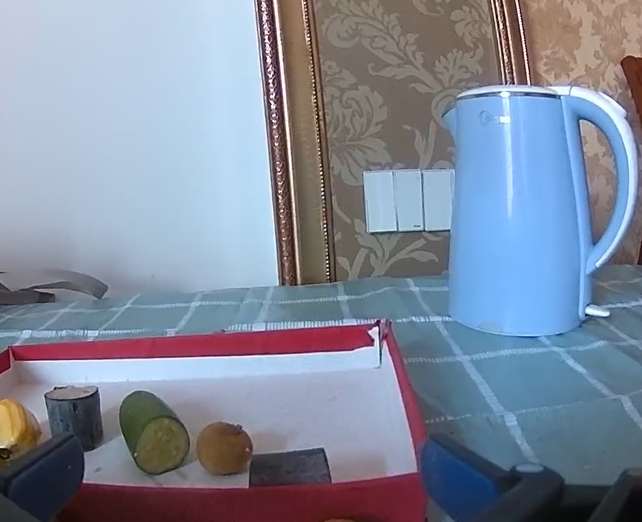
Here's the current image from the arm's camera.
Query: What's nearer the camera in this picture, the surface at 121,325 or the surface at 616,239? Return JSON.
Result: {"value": "surface at 616,239"}
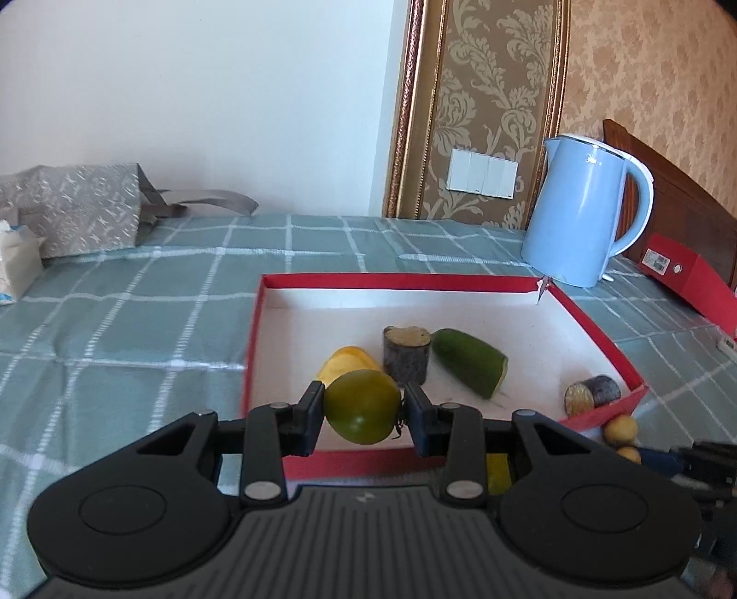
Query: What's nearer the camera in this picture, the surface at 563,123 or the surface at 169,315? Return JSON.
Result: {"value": "surface at 169,315"}
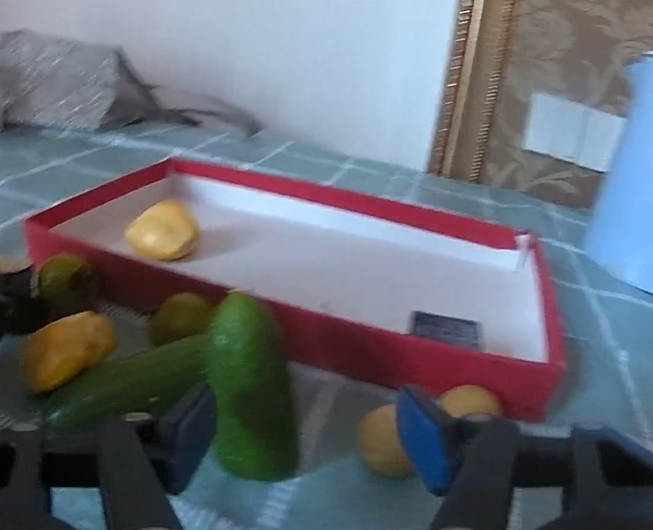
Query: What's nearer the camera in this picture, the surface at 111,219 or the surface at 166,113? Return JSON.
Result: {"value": "surface at 111,219"}
